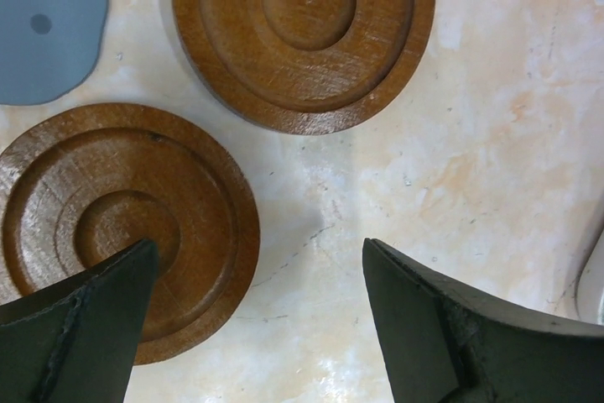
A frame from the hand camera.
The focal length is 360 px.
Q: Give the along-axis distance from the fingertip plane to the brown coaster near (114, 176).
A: Roughly 0.018 meters.
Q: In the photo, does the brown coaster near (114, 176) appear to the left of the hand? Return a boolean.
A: True
